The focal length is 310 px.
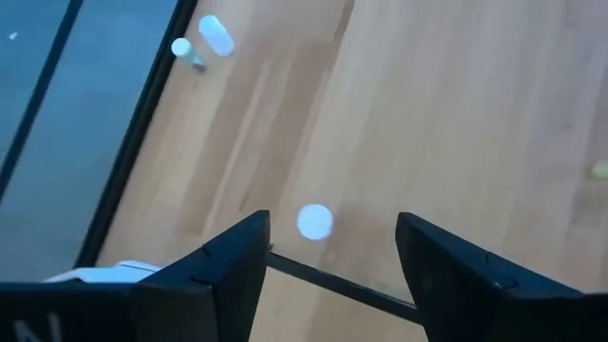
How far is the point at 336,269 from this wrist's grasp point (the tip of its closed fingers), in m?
0.188

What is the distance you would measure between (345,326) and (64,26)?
203.2cm

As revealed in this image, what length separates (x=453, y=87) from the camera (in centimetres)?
29.4

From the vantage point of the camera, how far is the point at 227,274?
63mm

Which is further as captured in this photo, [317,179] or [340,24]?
[340,24]

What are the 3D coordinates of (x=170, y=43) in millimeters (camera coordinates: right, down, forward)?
(-218, -209, 488)

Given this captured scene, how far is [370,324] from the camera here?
325mm

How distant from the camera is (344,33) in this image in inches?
12.48

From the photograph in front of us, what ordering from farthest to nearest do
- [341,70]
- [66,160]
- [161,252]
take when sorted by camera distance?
[66,160] → [161,252] → [341,70]

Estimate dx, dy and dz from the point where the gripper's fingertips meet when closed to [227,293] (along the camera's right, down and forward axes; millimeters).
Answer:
(-27, 6, -46)

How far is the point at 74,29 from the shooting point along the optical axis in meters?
1.568

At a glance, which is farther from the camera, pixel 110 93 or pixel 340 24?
pixel 110 93

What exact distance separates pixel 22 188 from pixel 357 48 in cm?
184.7

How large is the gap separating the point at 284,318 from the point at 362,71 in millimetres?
277

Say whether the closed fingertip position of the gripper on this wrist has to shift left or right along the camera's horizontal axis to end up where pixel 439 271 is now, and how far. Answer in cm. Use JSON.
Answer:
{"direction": "right", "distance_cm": 2.3}

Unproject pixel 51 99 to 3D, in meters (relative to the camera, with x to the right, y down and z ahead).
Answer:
(-1.279, -0.373, 1.522)

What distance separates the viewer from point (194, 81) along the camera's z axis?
19.29 inches

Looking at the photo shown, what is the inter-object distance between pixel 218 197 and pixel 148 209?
0.114 metres

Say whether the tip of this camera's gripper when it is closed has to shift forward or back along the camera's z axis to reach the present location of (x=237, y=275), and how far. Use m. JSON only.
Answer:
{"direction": "back", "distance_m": 0.040}

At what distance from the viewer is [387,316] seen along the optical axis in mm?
323

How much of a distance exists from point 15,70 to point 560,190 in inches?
87.93

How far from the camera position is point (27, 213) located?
56.89 inches

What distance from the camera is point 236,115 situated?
474mm

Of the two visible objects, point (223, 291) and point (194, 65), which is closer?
point (223, 291)

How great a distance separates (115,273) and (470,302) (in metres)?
0.414

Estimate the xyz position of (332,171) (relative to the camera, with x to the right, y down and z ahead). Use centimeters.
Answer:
(2.4, -0.2, 29.7)

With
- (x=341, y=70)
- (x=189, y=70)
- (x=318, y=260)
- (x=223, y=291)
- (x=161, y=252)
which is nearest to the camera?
(x=223, y=291)
